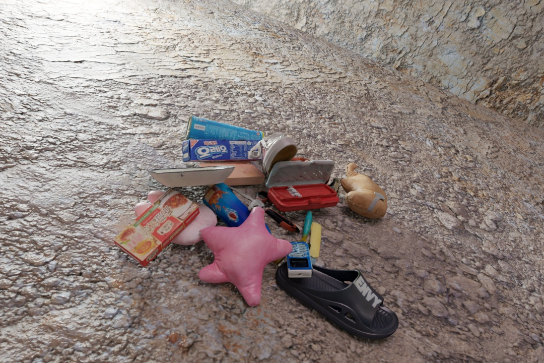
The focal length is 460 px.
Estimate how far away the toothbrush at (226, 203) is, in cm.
111.4
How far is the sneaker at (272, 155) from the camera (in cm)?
117.5
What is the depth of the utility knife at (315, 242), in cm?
108.8
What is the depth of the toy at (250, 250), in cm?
91.0
